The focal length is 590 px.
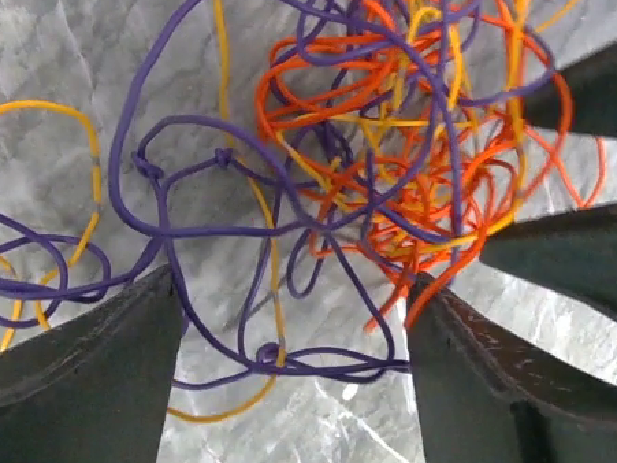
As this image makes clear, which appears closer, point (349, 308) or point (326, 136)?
point (326, 136)

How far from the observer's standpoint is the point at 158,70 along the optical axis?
15.5 cm

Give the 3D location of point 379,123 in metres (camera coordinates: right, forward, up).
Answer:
(0.021, 0.172, 0.031)

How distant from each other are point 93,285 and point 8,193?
0.03 meters

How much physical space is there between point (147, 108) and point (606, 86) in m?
0.12

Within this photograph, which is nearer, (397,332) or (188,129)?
(397,332)

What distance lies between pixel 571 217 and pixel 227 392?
11.8 centimetres

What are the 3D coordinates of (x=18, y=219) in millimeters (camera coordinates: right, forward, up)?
(-74, 151, 3)

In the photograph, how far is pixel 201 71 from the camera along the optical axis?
0.526ft

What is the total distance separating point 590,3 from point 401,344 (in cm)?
18.1

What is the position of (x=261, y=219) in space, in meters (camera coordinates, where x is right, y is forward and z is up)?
(-0.014, 0.181, 0.004)

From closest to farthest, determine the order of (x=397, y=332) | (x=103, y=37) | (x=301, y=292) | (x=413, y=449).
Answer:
(x=413, y=449), (x=397, y=332), (x=103, y=37), (x=301, y=292)

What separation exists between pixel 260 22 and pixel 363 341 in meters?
0.11

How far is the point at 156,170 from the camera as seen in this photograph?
0.531ft

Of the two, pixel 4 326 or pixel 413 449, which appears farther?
pixel 4 326

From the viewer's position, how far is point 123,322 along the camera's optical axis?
107 millimetres

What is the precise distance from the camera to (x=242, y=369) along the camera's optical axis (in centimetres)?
19.2

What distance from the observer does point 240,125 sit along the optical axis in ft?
0.56

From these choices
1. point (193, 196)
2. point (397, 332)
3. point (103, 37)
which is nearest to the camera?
point (397, 332)

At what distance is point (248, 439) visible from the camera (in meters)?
0.20

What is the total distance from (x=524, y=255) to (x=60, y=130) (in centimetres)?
11.9

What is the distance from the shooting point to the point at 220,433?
0.20 metres

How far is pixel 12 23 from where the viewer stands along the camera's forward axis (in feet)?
0.45
